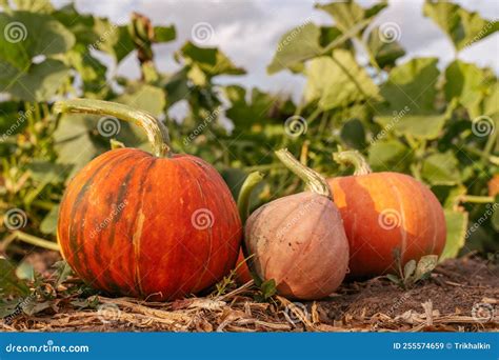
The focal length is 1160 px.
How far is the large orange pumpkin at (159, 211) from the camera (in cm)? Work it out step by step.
Endpoints: (140, 110), (140, 297)
Physical size ≈ 22.9 cm
Apparent size = 297 - 110 = 187 px
Depth = focal length * physical size / apparent size = 1160 * 22.9 / 187 = 142.1 cm
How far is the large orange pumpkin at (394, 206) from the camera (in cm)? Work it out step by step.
Endpoints: (356, 150), (356, 278)
Physical size ≈ 17.7 cm
Apparent size = 278 - 150 = 128 px
Depth = focal length * physical size / apparent size = 1160 * 17.7 / 128 = 160.4 cm
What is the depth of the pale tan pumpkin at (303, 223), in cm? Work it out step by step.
Endpoints: (286, 149), (286, 297)
Physical size ≈ 18.4 cm
Apparent size = 297 - 149 = 148 px
Depth = focal length * physical size / apparent size = 1160 * 18.4 / 148 = 144.2 cm
